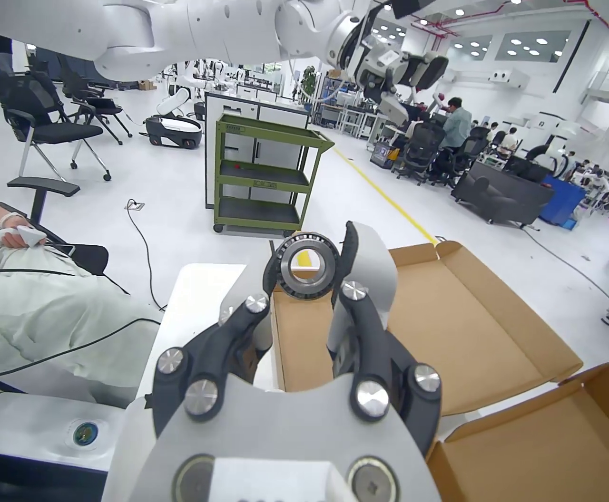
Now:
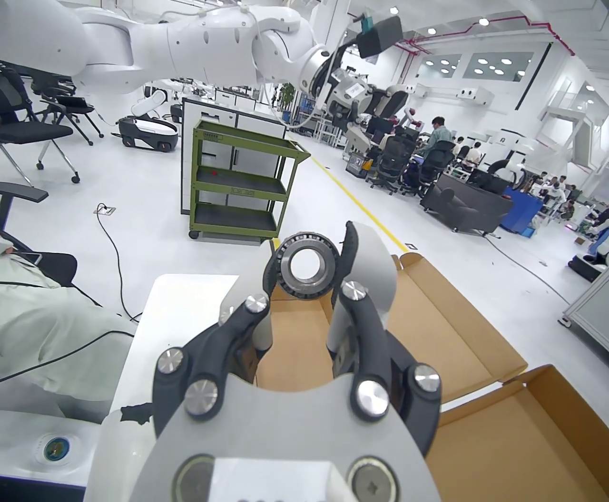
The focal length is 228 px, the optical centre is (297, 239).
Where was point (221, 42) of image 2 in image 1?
[242, 15]
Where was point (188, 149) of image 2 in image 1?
[211, 143]
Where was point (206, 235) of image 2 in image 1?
[230, 228]
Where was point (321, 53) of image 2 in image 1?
[350, 19]
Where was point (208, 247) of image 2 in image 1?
[232, 240]
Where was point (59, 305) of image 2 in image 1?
[90, 292]
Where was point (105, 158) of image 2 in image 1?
[134, 156]
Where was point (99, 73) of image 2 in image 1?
[121, 56]
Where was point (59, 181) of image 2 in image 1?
[92, 179]
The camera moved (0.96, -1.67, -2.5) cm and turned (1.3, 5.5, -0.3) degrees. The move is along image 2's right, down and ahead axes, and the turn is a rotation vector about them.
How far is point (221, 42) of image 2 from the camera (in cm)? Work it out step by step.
In image 1: (242, 15)
Lens distortion: too large to triangulate
Estimated depth ≈ 33.5 cm
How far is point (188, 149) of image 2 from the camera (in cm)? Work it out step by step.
In image 1: (211, 143)
Lens distortion: small
Corrected for the turn = (211, 143) rotated by (-1.3, -5.5, 0.3) degrees = (186, 145)
Shift in y = 145 − 149 = -4 px, too small to triangulate
Estimated depth ≈ 157.0 cm
